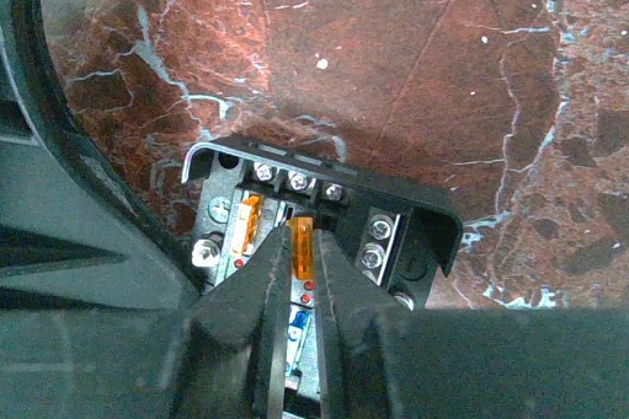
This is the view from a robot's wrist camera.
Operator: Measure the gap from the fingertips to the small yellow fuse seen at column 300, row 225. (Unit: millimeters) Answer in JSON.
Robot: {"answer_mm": 6}
